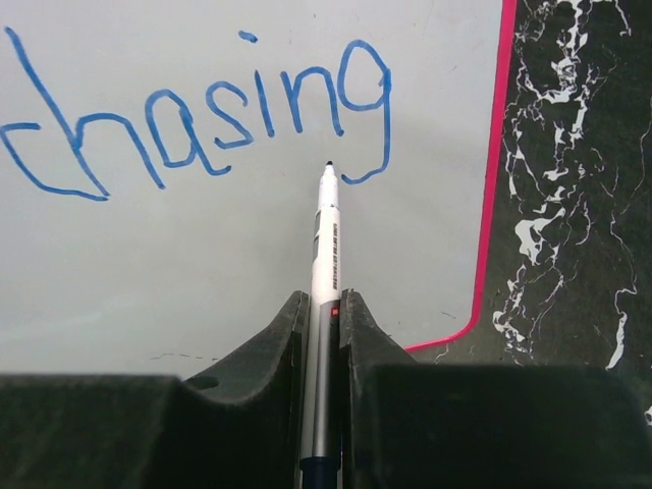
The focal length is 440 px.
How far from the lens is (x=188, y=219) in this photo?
0.223 metres

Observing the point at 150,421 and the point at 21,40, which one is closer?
the point at 150,421

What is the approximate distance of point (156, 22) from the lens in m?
0.165

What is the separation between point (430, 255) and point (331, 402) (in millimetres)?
170

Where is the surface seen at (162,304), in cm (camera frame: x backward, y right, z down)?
(-26.0, -9.4, 3.5)

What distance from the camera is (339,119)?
19.7 cm

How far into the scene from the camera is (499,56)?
18.6 centimetres

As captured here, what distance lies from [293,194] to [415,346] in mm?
163

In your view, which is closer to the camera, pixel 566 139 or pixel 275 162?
pixel 275 162

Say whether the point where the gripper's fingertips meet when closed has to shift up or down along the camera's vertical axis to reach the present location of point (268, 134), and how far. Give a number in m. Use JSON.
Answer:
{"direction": "up", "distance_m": 0.068}

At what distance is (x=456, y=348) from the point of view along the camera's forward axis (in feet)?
1.136

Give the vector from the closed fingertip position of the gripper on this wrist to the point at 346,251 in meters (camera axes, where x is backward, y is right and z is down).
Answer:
(-0.101, 0.012, -0.015)

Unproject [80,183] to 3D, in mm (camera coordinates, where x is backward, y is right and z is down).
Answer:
(-203, -110, -27)

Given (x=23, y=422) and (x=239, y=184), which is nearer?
(x=23, y=422)

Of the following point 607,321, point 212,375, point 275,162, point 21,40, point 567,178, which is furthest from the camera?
point 567,178

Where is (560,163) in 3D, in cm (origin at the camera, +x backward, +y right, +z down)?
(-37.7, 20.7, -7.1)

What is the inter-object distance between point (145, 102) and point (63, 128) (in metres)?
0.036

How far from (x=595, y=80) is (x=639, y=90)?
4.1cm

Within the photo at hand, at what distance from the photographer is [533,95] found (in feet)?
1.288

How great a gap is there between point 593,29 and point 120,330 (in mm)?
475

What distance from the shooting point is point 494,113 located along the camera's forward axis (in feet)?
0.669

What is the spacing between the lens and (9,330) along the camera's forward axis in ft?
0.844

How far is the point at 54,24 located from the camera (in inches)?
6.36

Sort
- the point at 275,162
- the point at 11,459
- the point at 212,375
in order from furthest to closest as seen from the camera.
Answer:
the point at 275,162, the point at 212,375, the point at 11,459

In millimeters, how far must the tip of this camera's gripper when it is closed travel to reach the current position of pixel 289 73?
96

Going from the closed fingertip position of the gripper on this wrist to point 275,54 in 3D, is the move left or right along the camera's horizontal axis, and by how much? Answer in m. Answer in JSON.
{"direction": "left", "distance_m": 0.020}

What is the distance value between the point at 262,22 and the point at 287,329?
0.122 m
